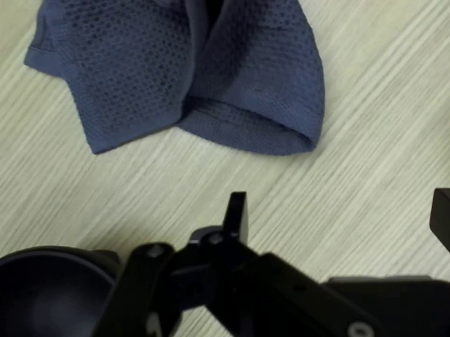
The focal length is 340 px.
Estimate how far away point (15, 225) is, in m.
0.27
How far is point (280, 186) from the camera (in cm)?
25.9
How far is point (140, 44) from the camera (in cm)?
25.1
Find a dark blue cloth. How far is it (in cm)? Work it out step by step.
Pixel: (253, 93)
Opposite edges: (60, 77), (323, 77)
Apparent size = 323 - 60 = 263 px
Actual size ≈ 19.3 cm
Depth = focal length * actual size / apparent size = 340 * 19.3 / 263 = 25.0 cm
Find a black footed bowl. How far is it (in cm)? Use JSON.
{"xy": [43, 295], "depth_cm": 24.1}
